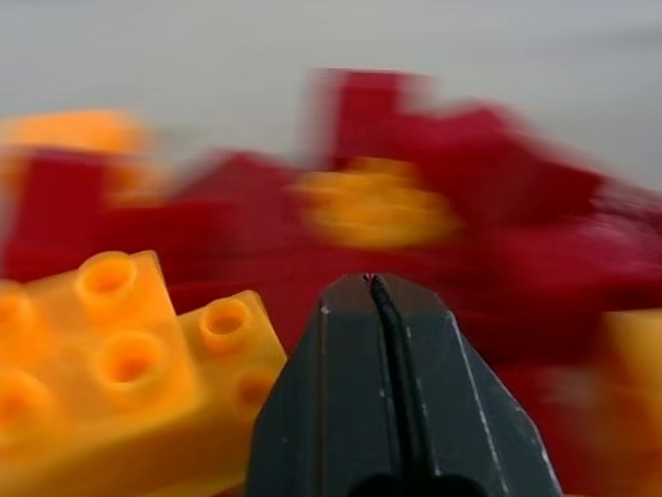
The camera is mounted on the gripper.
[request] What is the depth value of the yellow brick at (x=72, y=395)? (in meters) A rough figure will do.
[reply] 0.09 m
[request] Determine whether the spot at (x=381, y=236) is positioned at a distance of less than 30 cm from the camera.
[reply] yes
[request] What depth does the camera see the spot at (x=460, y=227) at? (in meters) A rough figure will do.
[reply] 0.17 m
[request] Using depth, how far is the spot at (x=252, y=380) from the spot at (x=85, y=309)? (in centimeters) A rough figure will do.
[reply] 3 cm
